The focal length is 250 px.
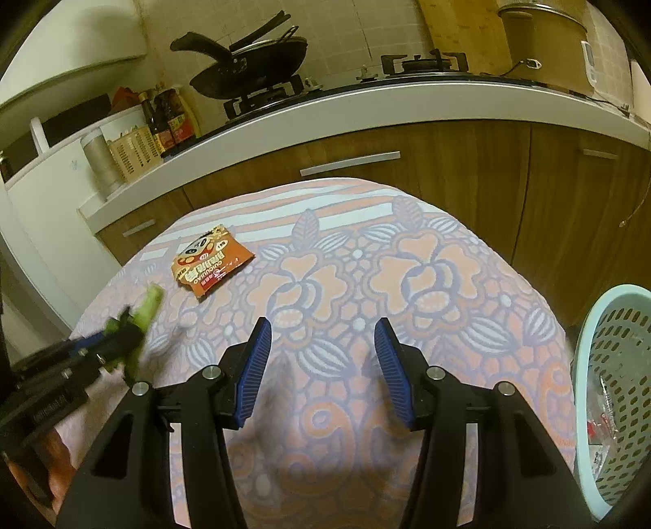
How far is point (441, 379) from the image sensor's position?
73 millimetres

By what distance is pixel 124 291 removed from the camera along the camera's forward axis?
0.898 ft

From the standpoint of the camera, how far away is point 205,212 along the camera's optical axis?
1.162 feet

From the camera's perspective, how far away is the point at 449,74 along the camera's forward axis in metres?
0.359

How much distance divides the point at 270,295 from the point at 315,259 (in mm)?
49

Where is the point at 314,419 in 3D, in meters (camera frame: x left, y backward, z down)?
(0.006, -0.119, 0.085)

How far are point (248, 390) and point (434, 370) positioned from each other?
2.66 inches

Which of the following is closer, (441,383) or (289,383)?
(441,383)

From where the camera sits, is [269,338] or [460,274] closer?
[269,338]

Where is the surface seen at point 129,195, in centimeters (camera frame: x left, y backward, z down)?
(40.1, -38.8, -14.2)

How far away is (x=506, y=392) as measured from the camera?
2.38 inches

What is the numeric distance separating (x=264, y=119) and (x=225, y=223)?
0.150 metres

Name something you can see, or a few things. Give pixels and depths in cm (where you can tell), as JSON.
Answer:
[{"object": "pale blue perforated basket", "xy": [586, 366]}, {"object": "black wok", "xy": [248, 61], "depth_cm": 36.9}, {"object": "white kitchen counter", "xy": [325, 110], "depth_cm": 27.7}, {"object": "large pot", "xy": [544, 41]}]

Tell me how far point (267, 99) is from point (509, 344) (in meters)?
0.642

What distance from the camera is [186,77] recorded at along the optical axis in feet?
2.181

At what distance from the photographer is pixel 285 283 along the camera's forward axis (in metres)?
0.204

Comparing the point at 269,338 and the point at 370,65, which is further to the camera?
the point at 370,65

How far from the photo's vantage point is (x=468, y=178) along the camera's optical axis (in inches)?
12.62
